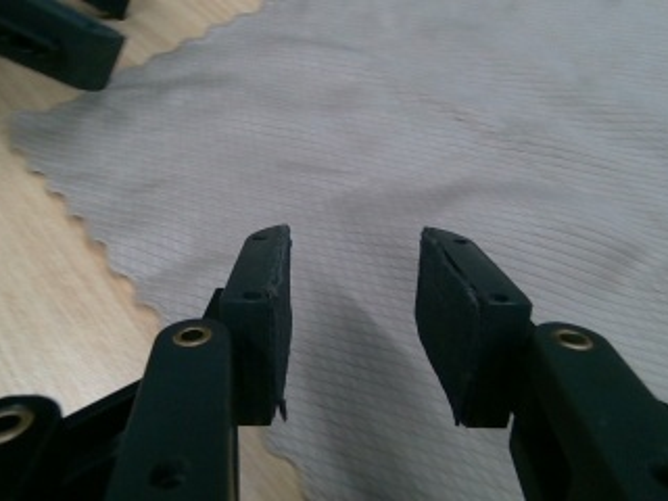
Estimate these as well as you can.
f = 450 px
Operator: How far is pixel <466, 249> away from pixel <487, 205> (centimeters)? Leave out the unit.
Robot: 6.4
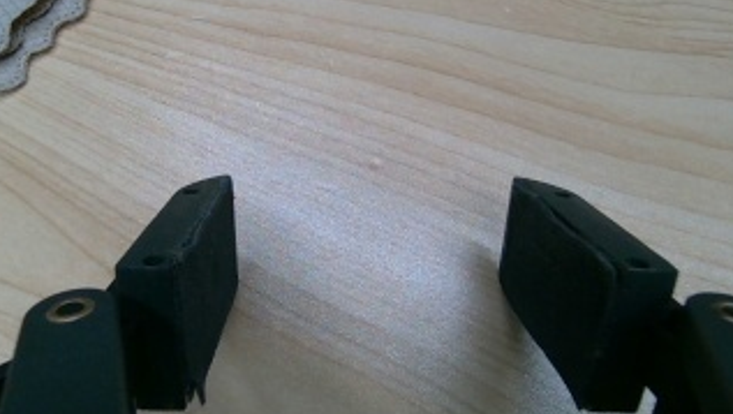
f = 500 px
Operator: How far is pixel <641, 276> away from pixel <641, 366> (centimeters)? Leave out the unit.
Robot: 1.4
